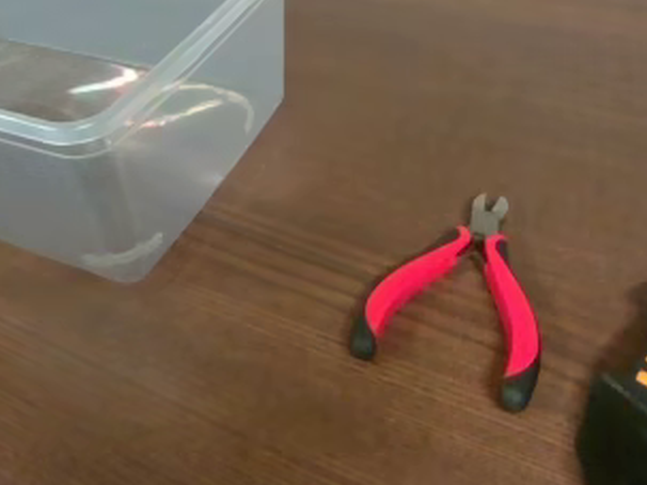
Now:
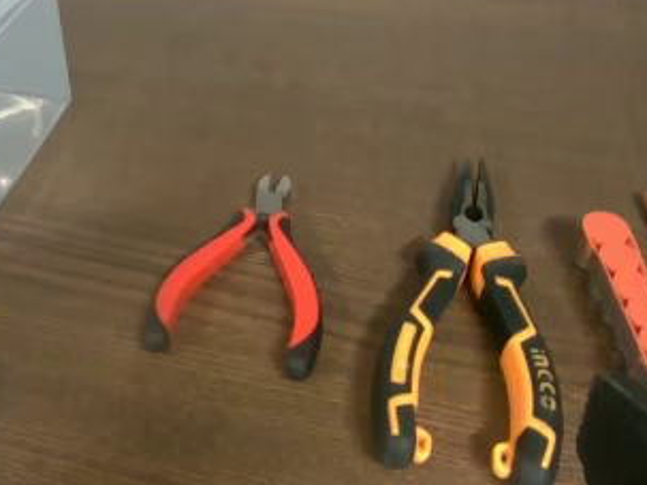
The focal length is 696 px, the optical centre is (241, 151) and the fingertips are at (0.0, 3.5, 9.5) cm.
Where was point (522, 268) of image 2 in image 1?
out of view
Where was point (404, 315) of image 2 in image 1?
[639, 363]
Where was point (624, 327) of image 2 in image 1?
out of view
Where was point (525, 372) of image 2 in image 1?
out of view
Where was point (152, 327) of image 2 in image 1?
[360, 334]
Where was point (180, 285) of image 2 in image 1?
[390, 296]
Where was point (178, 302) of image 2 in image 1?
[387, 312]
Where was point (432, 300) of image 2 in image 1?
out of view
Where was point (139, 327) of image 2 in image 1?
[345, 332]
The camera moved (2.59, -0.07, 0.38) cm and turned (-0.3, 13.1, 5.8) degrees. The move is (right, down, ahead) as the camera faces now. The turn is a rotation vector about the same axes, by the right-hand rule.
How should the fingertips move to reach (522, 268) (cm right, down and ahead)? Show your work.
Same point in image 1: out of view, so can't triangulate
Estimated depth ≈ 28.2 cm
Right of the camera = (x - centre x) × depth / focal length = (522 - 241) × 28.2 / 696 = 11.4 cm
Down from the camera = (y - centre y) × depth / focal length = (268 - 151) × 28.2 / 696 = 4.7 cm
Offset = (right, down, depth) - fingertips = (11.4, 4.7, 28.2) - (0.0, 3.5, 9.5) = (11.4, 1.2, 18.7) cm
Would closing now pinch that exact spot? no
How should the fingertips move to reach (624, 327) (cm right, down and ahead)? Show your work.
Same point in image 1: out of view, so can't triangulate
Estimated depth ≈ 25.9 cm
Right of the camera ≈ 14.4 cm
Down from the camera ≈ 6.6 cm
Offset = (right, down, depth) - fingertips = (14.4, 6.6, 25.9) - (0.0, 3.5, 9.5) = (14.4, 3.1, 16.4) cm
Would closing now pinch that exact spot? no
